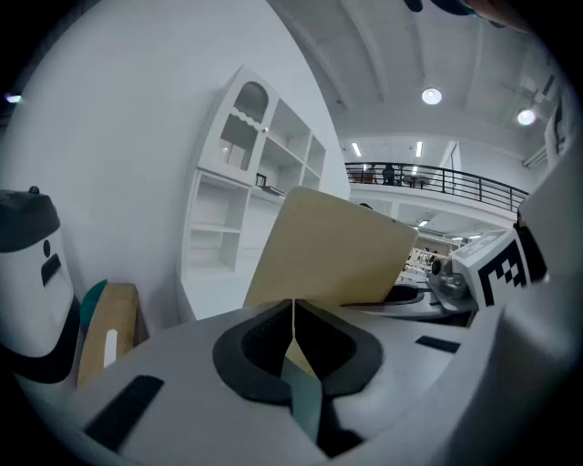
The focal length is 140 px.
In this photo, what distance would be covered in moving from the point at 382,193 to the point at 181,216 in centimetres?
437.3

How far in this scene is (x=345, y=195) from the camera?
241.2 centimetres

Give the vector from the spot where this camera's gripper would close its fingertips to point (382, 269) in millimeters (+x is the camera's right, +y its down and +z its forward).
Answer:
(78, -17, 6)

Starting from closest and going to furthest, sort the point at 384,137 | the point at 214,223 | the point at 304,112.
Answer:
1. the point at 214,223
2. the point at 304,112
3. the point at 384,137

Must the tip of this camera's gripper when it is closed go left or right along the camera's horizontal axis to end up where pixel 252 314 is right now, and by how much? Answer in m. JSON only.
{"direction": "left", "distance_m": 0.033}

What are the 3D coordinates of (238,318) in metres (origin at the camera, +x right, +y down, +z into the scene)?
(-0.033, 0.052, 0.072)

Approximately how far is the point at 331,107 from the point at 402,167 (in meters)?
3.006

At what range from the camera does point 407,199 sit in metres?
3.070

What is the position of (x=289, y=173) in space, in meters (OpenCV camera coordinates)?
(-0.026, -0.481, 1.064)

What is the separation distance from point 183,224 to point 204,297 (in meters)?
0.328

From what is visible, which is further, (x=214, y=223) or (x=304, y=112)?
(x=304, y=112)

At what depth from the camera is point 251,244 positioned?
108.8cm

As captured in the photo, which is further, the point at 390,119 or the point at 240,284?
the point at 390,119

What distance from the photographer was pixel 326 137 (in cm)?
158.5

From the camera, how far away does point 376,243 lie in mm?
116

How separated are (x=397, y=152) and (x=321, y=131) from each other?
4156 mm

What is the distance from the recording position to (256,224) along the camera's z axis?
1.096 m

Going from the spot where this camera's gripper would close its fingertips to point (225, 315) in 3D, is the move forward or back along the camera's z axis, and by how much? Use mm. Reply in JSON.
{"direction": "back", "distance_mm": 36}

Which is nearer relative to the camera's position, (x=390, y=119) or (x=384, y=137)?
(x=390, y=119)

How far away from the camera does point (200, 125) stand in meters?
0.592

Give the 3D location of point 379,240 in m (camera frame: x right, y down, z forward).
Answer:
(0.080, 0.008, 0.115)

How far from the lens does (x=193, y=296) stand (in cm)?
45.2

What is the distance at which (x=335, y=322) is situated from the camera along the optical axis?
0.069m

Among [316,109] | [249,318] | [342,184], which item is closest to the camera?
[249,318]

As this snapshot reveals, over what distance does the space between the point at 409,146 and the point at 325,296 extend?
19.411ft

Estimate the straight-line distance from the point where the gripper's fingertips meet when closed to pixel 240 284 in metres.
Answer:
0.648

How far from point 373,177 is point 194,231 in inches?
197.90
